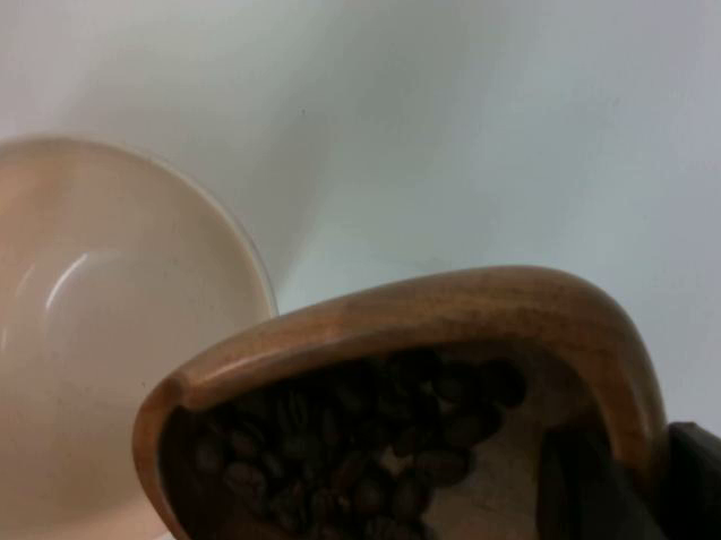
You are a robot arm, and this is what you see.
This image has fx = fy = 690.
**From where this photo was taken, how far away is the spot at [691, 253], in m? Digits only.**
0.513

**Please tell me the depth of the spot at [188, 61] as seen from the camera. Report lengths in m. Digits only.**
0.522

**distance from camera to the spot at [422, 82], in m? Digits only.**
0.515

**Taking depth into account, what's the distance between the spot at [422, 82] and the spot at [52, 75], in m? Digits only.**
0.277

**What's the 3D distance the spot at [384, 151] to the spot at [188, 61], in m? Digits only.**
0.160

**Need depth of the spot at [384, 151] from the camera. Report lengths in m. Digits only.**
0.528

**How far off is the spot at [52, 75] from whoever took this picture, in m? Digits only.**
0.526

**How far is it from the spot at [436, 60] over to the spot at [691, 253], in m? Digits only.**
0.235

